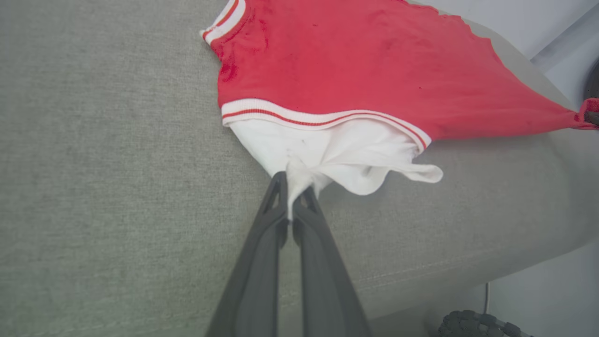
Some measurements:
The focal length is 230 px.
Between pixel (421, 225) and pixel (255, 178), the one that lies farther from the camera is pixel (421, 225).
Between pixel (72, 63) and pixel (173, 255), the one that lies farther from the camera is pixel (72, 63).
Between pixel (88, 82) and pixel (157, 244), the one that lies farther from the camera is pixel (88, 82).
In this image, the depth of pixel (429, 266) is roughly 17.9 centimeters.
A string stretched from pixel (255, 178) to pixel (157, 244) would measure 7.1 centimeters.
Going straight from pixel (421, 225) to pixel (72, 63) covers 29.1 centimeters.
